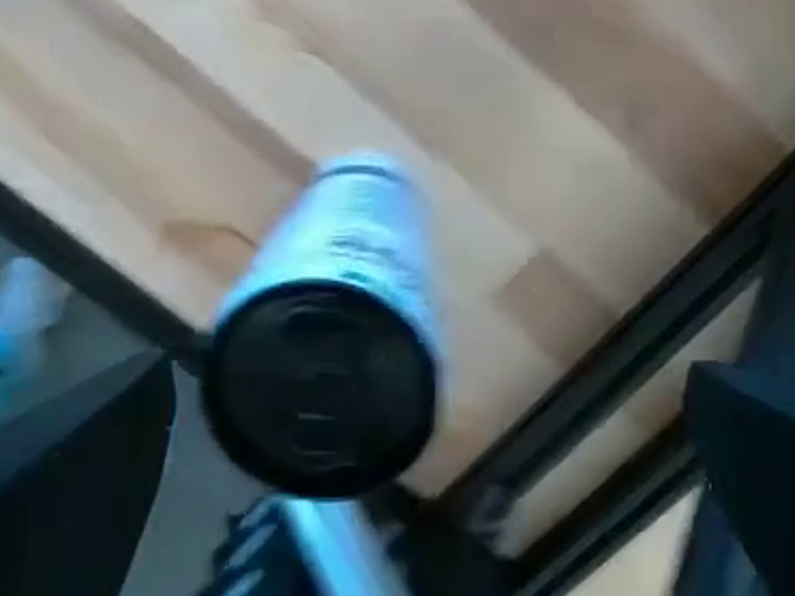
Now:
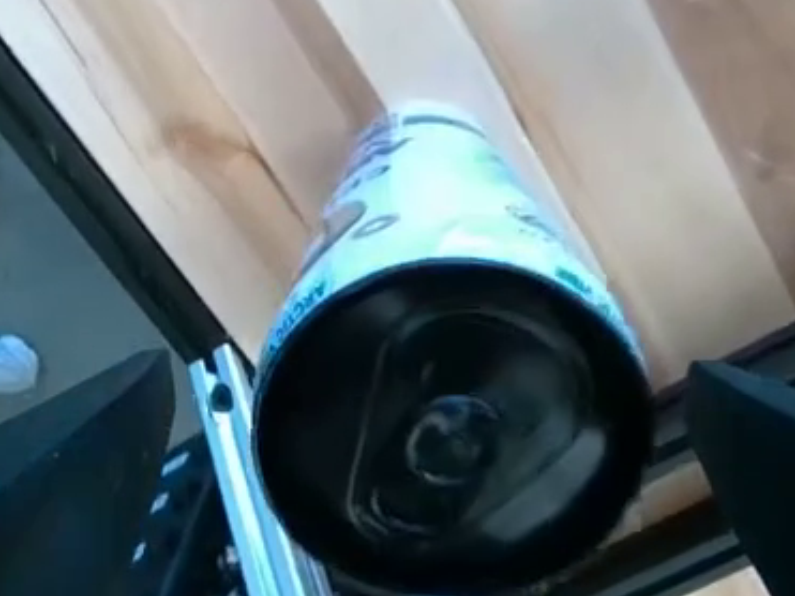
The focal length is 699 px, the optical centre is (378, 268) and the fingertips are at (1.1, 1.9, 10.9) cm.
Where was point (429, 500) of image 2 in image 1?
[319, 433]
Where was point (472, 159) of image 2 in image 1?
[344, 200]
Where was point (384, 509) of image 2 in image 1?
[295, 444]
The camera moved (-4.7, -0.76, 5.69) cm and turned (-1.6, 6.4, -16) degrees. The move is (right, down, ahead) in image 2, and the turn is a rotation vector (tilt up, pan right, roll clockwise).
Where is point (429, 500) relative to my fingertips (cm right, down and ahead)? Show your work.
In image 1: (319, 433)
Lens distortion: small
Corrected for the turn = (319, 433) rotated by (1.6, -6.4, 16) degrees = (199, 382)
Shift in x = 199 - 429 = -230 px
Pixels from centre = 199 - 378 = -179 px
Depth = (focal length * move right - pixels from centre * move ahead) / shift = (699 * (-4.7) - (-179) * 5.69) / (-230) = (-3285.3 - (-1018.51)) / (-230) = -2266.79 / (-230) = 9.9 cm
Right of the camera = (x - centre x) * depth / focal length = (429 - 378) * 9.9 / 699 = 0.7 cm
Down from the camera = (y - centre y) * depth / focal length = (500 - 268) * 9.9 / 699 = 3.3 cm
Offset = (right, down, depth) - fingertips = (0.7, 3.3, 9.9) - (1.1, 1.9, 10.9) = (-0.4, 1.4, -1.0) cm
Between the fingers? yes
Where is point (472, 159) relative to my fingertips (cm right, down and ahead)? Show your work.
In image 1: (344, 200)
Lens distortion: small
Corrected for the turn = (344, 200) rotated by (1.6, -6.4, 16) degrees = (289, 162)
Shift in x = 289 - 472 = -183 px
Pixels from centre = 289 - 378 = -89 px
Depth = (focal length * move right - pixels from centre * move ahead) / shift = (699 * (-4.7) - (-89) * 5.69) / (-183) = (-3285.3 - (-506.41)) / (-183) = -2778.89 / (-183) = 15.2 cm
Right of the camera = (x - centre x) * depth / focal length = (472 - 378) * 15.2 / 699 = 2.0 cm
Down from the camera = (y - centre y) * depth / focal length = (159 - 268) * 15.2 / 699 = -2.4 cm
Offset = (right, down, depth) - fingertips = (2.0, -2.4, 15.2) - (1.1, 1.9, 10.9) = (0.9, -4.3, 4.3) cm
Between the fingers? no
